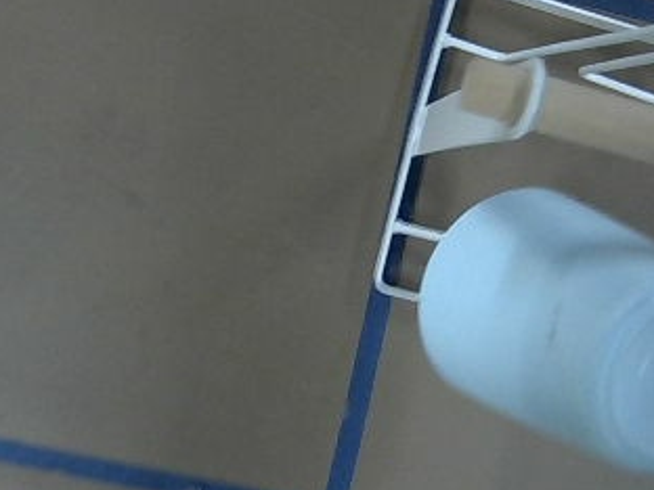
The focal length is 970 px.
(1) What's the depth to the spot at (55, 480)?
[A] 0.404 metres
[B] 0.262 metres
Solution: [A]
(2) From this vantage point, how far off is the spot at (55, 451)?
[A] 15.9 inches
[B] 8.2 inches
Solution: [A]
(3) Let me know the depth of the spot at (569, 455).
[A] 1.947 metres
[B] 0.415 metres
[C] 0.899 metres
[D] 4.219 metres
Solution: [B]
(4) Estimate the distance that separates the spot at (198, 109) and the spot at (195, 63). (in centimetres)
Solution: 1.9 centimetres.
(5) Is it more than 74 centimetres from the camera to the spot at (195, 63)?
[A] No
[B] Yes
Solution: [A]
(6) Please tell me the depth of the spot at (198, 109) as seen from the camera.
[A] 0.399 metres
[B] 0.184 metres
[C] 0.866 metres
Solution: [A]
